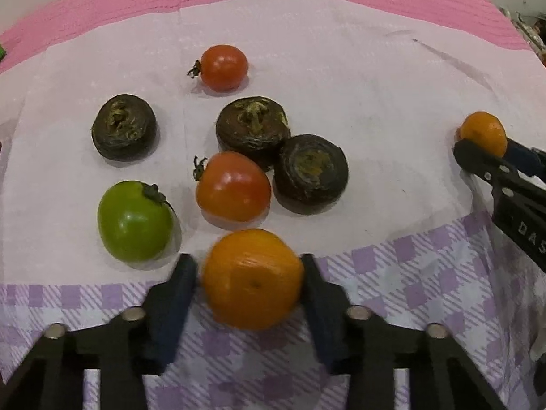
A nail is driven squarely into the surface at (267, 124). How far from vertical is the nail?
roughly 11 degrees
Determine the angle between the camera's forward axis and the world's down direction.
roughly 22 degrees
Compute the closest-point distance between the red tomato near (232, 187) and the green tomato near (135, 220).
roughly 1.2 cm
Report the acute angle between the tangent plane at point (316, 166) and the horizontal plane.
roughly 11 degrees
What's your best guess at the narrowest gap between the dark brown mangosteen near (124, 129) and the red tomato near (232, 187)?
roughly 3.7 cm
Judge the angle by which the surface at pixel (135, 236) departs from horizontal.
roughly 43 degrees
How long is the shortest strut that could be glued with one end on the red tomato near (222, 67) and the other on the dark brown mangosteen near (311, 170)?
roughly 5.9 cm
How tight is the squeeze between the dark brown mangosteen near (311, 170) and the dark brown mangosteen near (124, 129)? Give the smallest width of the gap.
roughly 6.9 cm
